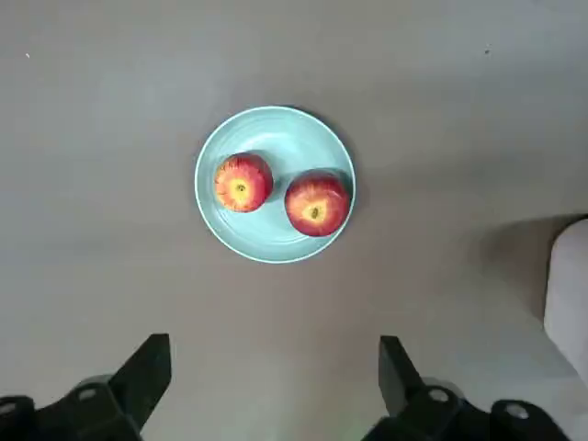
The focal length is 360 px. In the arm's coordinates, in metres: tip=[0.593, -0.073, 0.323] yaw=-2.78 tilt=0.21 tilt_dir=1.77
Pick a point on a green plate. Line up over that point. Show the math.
Green plate: at (295, 142)
Where the gripper would land: (299, 196)
Gap right in the image ≈ -0.007 m
Gap up in the image ≈ 0.053 m
Image right, in the arm's axes = (cos(yaw), sin(yaw)) = (cos(-2.78), sin(-2.78)) = (-0.935, -0.354)
Image up, in the arm's axes = (-sin(yaw), cos(yaw)) = (0.354, -0.935)
Move = gap right × image right + gap up × image up = -0.007 × (-0.935, -0.354) + 0.053 × (0.354, -0.935) = (0.025, -0.047) m
Target = tip + move = (0.593, -0.073) + (0.025, -0.047) = (0.618, -0.120) m
Distance to move = √(0.025² + (-0.047)²) = 0.053 m
Already lined up (within 0.02 m)? 0.053 ≥ 0.02, so no
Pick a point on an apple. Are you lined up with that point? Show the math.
Apple: at (243, 181)
Where the gripper would land: (299, 196)
Gap right in the image ≈ -0.062 m
Gap up in the image ≈ 0.017 m
Image right, in the arm's axes = (cos(yaw), sin(yaw)) = (cos(-2.78), sin(-2.78)) = (-0.935, -0.354)
Image up, in the arm's axes = (-sin(yaw), cos(yaw)) = (0.354, -0.935)
Move = gap right × image right + gap up × image up = -0.062 × (-0.935, -0.354) + 0.017 × (0.354, -0.935) = (0.064, 0.006) m
Target = tip + move = (0.593, -0.073) + (0.064, 0.006) = (0.657, -0.067) m
Distance to move = √(0.064² + 0.006²) = 0.064 m
Lined up (within 0.02 m)? 0.064 ≥ 0.02, so no
